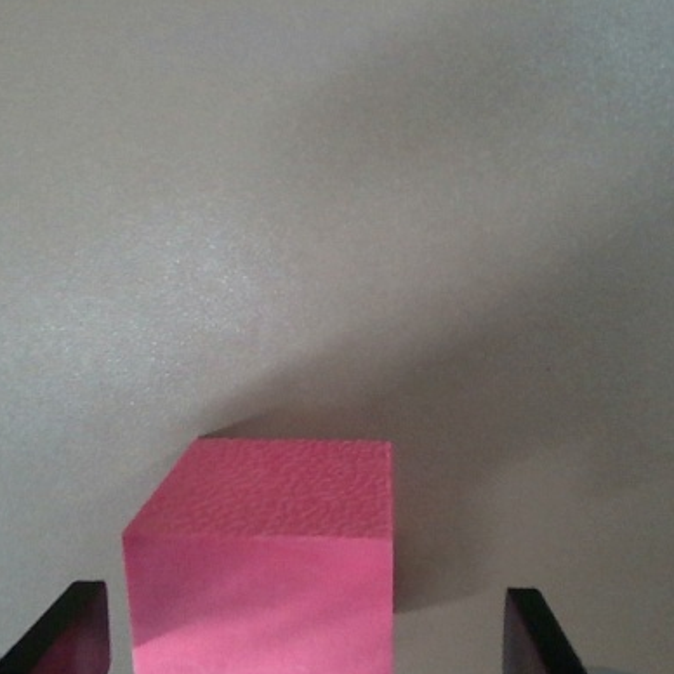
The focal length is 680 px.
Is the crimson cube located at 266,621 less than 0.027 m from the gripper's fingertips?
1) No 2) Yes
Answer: 2)
